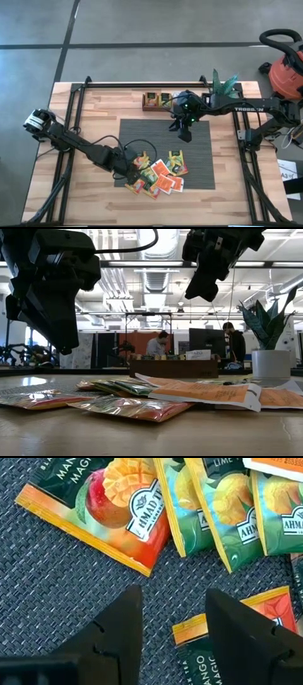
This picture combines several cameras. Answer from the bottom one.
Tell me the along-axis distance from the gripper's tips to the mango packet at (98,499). Approximately 0.049 m
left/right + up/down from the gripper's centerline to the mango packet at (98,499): 0.037 m to the left / 0.029 m up
